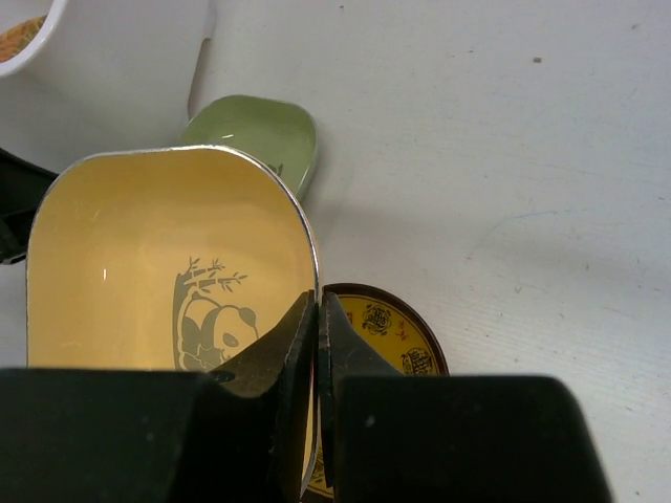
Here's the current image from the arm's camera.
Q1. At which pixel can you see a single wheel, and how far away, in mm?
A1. This photo doesn't show any single wheel.

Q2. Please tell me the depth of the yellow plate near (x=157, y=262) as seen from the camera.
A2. The camera is 196 mm from the yellow plate near (x=157, y=262).

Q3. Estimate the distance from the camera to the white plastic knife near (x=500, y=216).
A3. I don't see any white plastic knife in this image.

